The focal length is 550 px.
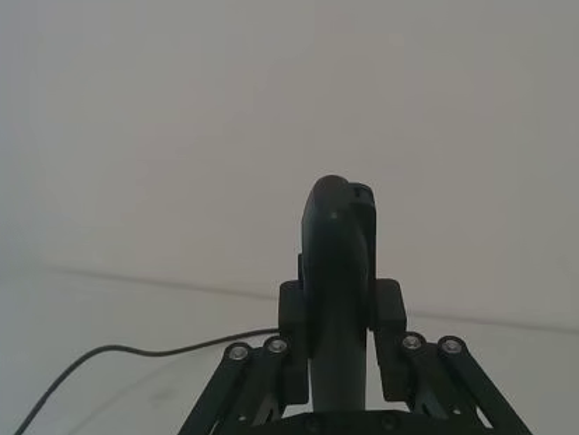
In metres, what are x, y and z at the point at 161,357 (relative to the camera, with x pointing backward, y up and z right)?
(-0.564, -0.140, -0.128)

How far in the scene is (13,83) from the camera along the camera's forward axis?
0.717 meters

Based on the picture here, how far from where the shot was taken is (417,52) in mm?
478

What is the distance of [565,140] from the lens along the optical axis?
0.458 m

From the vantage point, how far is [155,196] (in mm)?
683

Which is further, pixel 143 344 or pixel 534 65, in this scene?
pixel 143 344

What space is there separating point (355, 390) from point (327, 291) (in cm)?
3.6

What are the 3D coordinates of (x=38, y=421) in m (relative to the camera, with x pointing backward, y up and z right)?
(-0.496, -0.178, -0.218)

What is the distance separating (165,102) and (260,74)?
0.425 feet

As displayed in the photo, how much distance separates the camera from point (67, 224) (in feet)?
2.560

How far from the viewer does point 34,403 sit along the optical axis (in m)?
0.522

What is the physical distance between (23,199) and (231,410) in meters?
0.765

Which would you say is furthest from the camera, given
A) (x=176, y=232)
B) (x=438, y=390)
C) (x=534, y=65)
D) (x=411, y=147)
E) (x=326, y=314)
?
(x=176, y=232)

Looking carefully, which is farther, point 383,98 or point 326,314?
point 383,98

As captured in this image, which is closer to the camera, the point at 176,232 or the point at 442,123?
the point at 442,123

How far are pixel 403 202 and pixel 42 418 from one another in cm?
38.5

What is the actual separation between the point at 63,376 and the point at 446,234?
400 millimetres

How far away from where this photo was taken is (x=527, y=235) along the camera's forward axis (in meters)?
0.508

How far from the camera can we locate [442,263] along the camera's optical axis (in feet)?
1.826

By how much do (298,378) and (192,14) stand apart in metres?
0.494

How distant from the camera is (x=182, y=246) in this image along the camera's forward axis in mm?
699

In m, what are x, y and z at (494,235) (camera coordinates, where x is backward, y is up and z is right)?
(-0.522, -0.017, 0.198)

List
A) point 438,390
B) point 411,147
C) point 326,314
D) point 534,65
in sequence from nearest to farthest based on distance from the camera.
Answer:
point 438,390 → point 326,314 → point 534,65 → point 411,147
